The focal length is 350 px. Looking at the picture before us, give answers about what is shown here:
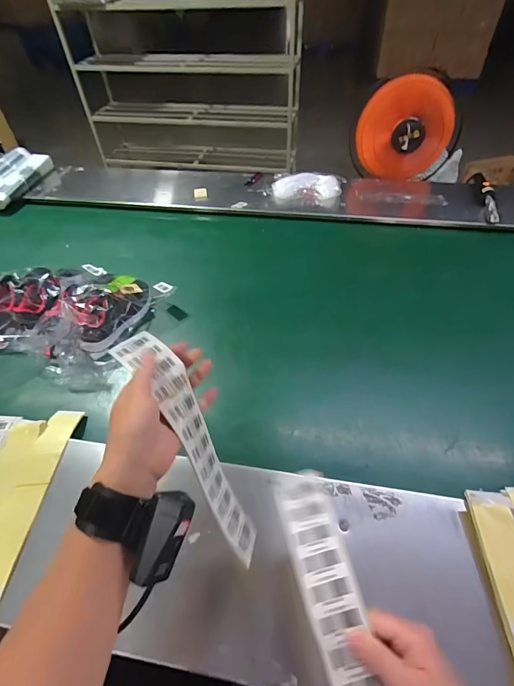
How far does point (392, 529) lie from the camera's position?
491mm

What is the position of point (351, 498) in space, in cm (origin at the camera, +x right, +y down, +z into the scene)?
(13.8, 22.7, 51.6)

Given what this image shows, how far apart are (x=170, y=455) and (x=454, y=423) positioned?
0.852 metres

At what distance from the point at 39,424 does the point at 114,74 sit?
218.4cm

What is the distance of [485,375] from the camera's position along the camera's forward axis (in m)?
0.893

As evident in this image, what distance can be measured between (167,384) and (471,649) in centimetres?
47.4

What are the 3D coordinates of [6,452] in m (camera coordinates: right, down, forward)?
(-0.404, 0.176, 0.569)

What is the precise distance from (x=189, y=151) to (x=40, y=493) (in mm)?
2257

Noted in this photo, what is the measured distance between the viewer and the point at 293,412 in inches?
25.33

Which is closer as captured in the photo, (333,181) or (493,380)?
(493,380)

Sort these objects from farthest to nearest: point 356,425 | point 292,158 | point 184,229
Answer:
1. point 292,158
2. point 184,229
3. point 356,425

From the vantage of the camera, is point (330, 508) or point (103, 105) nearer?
point (330, 508)

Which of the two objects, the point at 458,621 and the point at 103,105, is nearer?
the point at 458,621

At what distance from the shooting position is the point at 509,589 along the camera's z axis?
1.395ft

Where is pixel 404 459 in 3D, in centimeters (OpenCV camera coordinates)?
(24.1, 19.1, 57.6)

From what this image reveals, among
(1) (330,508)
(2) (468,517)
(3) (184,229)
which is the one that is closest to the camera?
(1) (330,508)

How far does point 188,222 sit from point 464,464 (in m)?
0.934

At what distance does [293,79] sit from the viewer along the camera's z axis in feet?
5.550

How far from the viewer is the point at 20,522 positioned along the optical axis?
19.75 inches

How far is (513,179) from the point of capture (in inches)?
62.11

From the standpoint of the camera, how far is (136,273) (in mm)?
896

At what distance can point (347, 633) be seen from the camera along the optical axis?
12.83 inches

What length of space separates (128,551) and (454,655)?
0.411 meters
